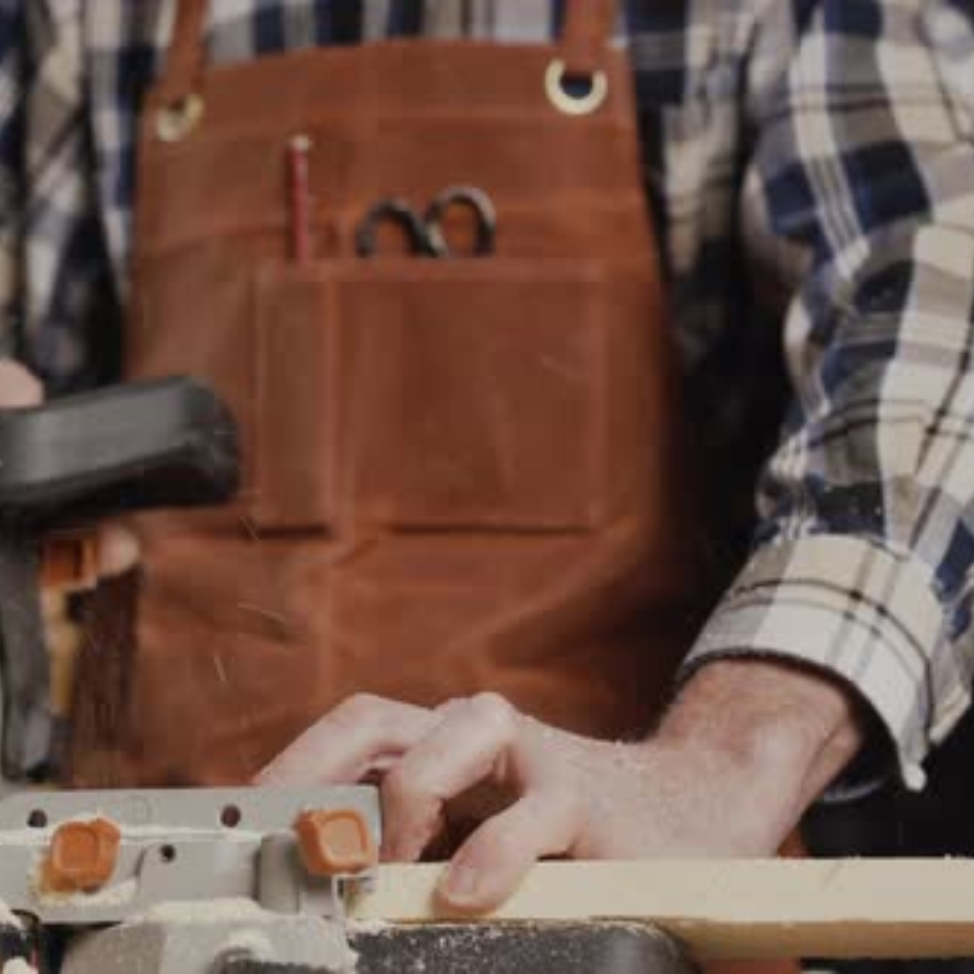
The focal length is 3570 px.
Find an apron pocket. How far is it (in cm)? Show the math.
Position in the image: (432, 394)
Opposite edges: (259, 400), (608, 388)
Size in the image = sqrt((608 - 259)**2 + (400 - 388)**2) = 349 px
Actual size ~ 19.3 cm
Distance from the camera = focal length * actual size / size in the image = 3570 * 19.3 / 349 = 197.4 cm
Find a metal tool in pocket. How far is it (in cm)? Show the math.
Position in the image: (432, 224)
Opposite edges: (359, 230), (494, 218)
Size in the image = sqrt((494 - 359)**2 + (230 - 218)**2) = 136 px
Actual size ~ 7.7 cm
Distance from the camera = focal length * actual size / size in the image = 3570 * 7.7 / 136 = 202.1 cm
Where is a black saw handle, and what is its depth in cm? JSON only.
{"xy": [107, 453], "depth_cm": 170.6}
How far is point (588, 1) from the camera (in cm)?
206.7
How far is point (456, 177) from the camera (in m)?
2.04
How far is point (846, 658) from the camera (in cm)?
175.4
